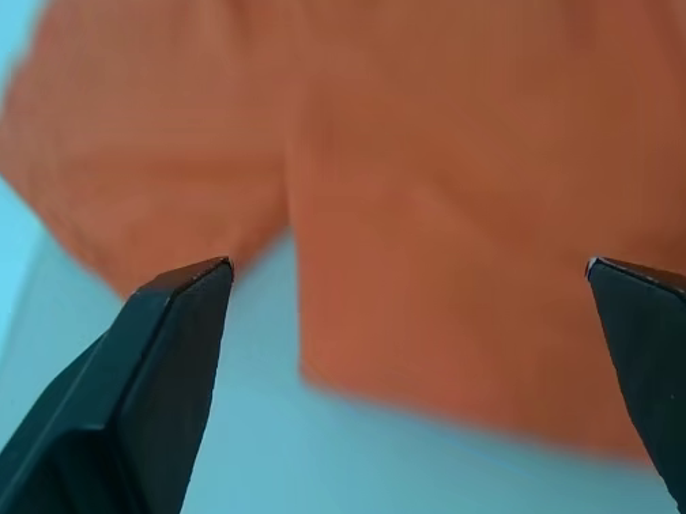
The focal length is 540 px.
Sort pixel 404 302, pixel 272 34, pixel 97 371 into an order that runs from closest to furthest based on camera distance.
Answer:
pixel 97 371, pixel 404 302, pixel 272 34

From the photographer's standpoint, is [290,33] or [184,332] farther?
[290,33]

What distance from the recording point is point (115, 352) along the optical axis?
6.7 cm

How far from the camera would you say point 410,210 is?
223mm

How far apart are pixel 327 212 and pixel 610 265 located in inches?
6.16

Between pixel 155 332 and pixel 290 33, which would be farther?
pixel 290 33

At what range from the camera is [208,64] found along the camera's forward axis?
12.03 inches

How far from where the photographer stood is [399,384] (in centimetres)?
20.7

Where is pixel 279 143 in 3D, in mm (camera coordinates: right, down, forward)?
(-31, -56, 266)

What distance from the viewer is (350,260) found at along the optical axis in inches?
9.04

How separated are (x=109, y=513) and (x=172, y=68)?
29.9 cm

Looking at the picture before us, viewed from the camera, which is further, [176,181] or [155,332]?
[176,181]

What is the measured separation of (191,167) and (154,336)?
0.235 metres

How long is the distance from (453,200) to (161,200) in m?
0.163

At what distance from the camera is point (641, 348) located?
0.085 meters

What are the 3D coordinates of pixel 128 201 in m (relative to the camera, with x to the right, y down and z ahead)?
(-0.119, -0.031, 0.301)

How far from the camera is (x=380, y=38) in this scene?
257 mm

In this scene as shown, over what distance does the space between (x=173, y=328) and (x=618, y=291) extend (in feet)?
0.242

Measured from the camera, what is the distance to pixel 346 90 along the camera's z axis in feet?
0.842

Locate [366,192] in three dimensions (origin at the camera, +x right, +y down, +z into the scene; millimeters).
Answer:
(11, -28, 235)

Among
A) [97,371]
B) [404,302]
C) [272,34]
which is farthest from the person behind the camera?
[272,34]

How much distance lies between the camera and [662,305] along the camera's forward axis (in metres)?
0.078

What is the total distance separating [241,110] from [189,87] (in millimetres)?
45
